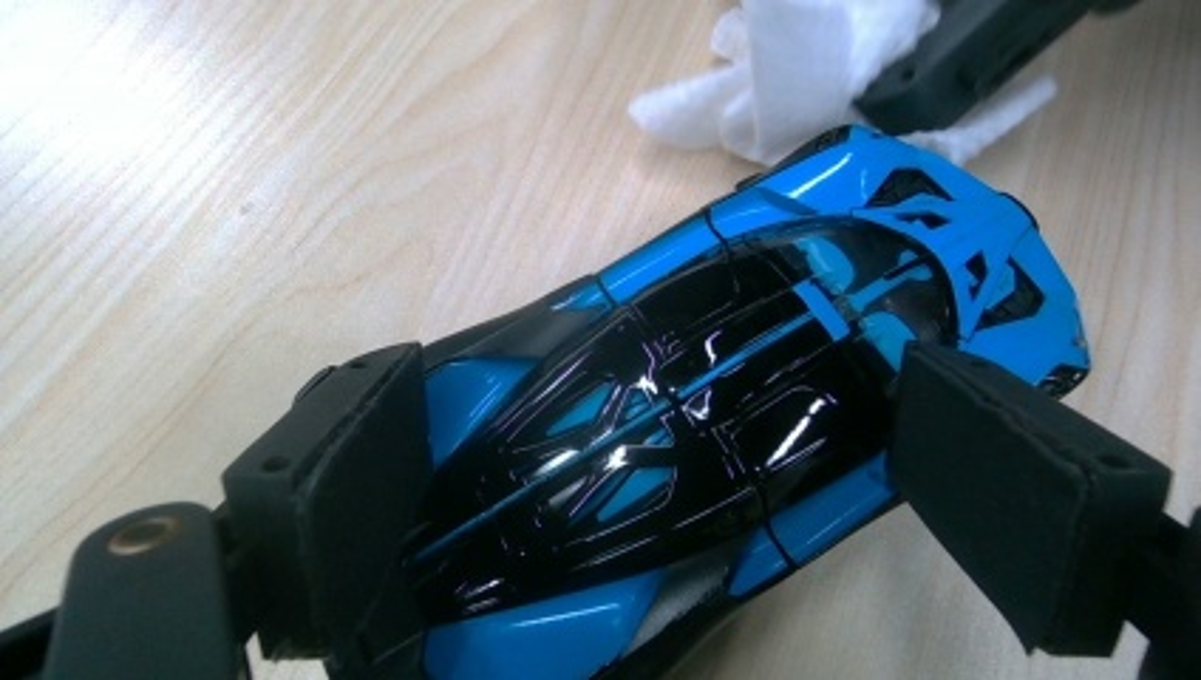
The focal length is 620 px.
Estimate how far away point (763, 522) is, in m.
0.10
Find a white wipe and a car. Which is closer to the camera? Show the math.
White wipe: pixel (805, 49), depth: about 12.8 cm
Car: pixel (661, 412), depth: about 9.5 cm
Comparison: 9.5 < 12.8
Closer: car
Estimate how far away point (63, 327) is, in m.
0.14
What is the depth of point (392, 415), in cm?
7.8
